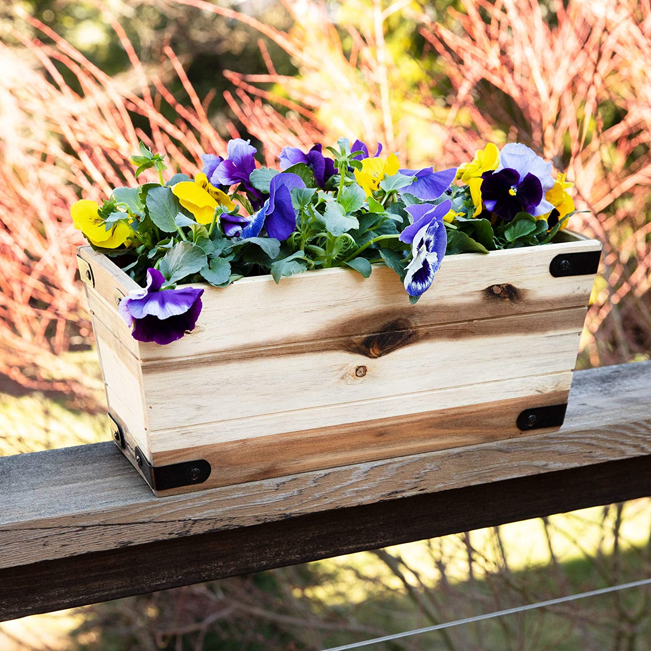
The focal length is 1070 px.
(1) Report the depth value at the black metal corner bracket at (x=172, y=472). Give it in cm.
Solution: The camera is 89.8 cm from the black metal corner bracket at (x=172, y=472).
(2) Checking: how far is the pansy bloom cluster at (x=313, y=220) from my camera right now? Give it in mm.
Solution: Roughly 892 mm from the viewpoint.
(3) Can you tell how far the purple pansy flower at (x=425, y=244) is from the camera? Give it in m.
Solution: I'd estimate 0.870 m.
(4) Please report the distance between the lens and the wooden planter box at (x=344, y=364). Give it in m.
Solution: Estimated at 0.915 m.
